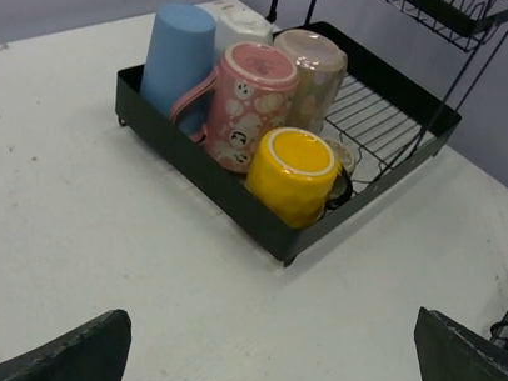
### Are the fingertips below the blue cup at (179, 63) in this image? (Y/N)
Y

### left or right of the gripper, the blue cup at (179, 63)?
left

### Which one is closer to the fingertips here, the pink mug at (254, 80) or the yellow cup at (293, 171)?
yellow cup

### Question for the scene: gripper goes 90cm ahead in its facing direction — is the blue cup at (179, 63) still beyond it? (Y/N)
N

